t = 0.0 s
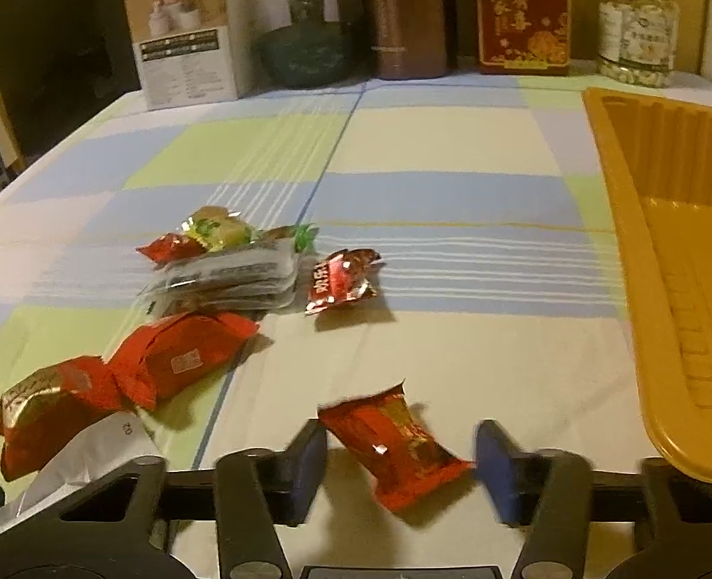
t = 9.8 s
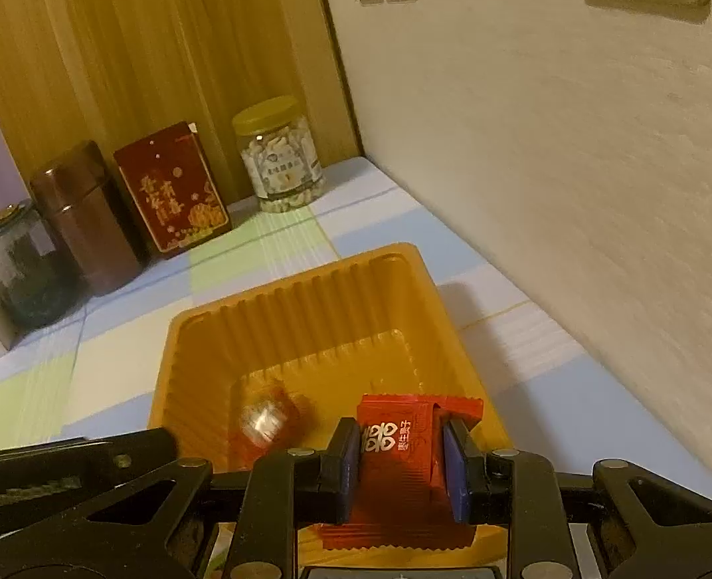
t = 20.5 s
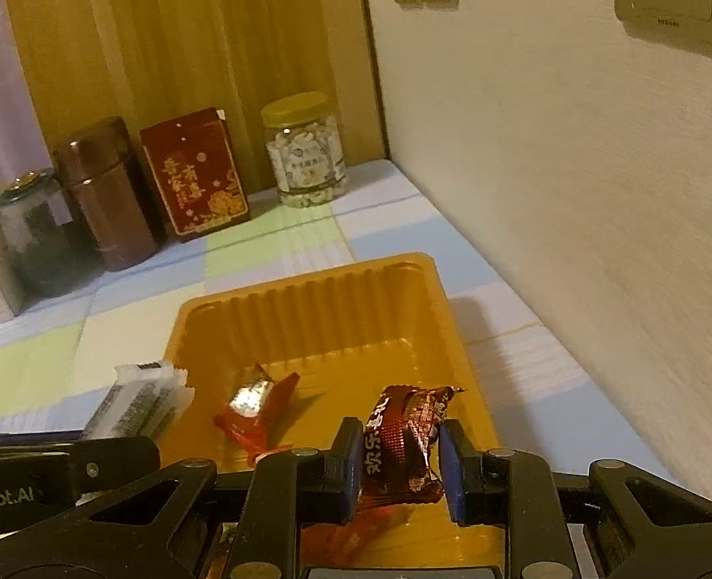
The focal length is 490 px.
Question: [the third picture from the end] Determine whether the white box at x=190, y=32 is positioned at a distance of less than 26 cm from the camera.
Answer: nope

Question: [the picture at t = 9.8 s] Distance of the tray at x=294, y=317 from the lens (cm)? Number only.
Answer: 40.1

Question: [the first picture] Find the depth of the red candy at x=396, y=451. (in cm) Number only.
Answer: 15.0

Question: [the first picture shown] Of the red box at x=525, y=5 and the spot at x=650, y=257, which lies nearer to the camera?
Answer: spot at x=650, y=257

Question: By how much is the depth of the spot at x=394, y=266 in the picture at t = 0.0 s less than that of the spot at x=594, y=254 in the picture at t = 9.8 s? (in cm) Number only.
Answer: 4.1

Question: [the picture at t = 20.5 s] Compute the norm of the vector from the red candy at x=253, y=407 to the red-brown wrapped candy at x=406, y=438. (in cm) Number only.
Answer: 22.3

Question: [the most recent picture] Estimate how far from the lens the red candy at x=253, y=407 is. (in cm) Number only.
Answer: 33.8

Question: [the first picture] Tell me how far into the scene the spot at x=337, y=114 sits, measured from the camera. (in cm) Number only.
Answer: 45.7

